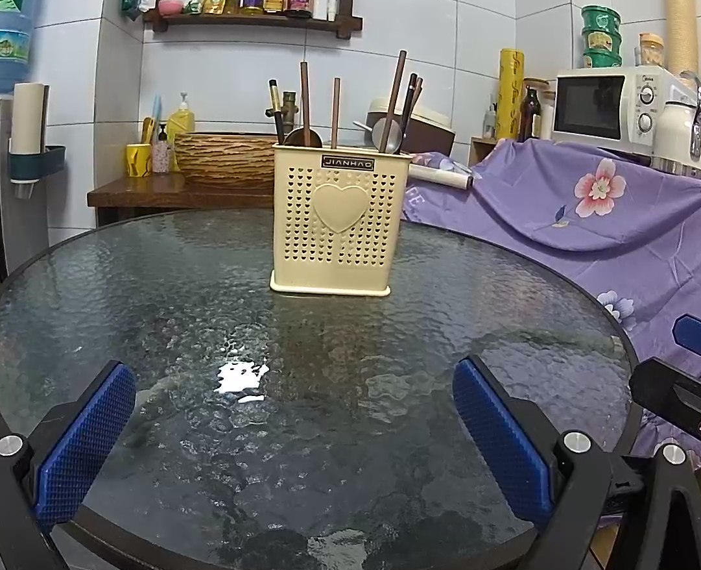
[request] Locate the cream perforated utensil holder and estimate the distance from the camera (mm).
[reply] (333, 226), 405 millimetres
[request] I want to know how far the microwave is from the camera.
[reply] Approximately 857 millimetres.
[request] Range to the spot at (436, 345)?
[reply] Close to 358 millimetres.
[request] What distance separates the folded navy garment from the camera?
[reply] The camera can't see the folded navy garment from here.
